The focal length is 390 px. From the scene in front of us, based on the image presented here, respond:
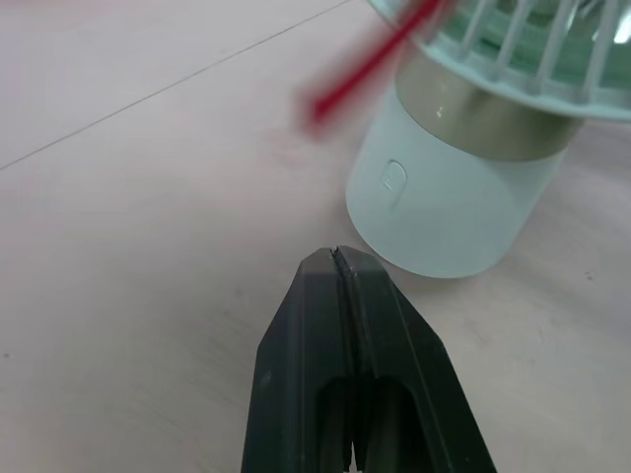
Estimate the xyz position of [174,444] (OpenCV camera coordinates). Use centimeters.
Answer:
(-4.8, 6.9, 12.7)

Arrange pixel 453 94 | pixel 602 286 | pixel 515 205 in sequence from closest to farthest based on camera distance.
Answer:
pixel 453 94, pixel 515 205, pixel 602 286

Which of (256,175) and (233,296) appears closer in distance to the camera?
(233,296)

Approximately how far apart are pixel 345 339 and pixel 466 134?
3.41 inches

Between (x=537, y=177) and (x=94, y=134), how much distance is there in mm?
237

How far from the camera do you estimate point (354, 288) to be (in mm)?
72

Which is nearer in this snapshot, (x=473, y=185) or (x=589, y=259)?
(x=473, y=185)

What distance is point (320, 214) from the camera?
0.639ft

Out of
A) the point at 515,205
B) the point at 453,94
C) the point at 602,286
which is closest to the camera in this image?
the point at 453,94

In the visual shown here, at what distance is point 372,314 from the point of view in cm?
6.7

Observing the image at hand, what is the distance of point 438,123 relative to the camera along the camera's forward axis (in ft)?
0.41

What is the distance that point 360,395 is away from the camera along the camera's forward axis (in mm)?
61

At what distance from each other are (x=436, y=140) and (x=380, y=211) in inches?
1.64

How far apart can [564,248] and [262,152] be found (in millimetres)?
168

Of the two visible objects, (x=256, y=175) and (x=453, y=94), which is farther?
(x=256, y=175)

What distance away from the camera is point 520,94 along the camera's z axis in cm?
8.2

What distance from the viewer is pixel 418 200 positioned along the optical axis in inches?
5.71

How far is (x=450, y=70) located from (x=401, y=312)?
0.191ft

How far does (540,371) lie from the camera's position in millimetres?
151

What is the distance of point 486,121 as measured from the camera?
114 mm

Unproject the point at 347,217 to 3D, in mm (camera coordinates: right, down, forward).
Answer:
(15, -10, 195)

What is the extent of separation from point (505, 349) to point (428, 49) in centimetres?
12.4

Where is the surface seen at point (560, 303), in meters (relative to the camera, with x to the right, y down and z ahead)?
(0.110, 0.030, 0.172)
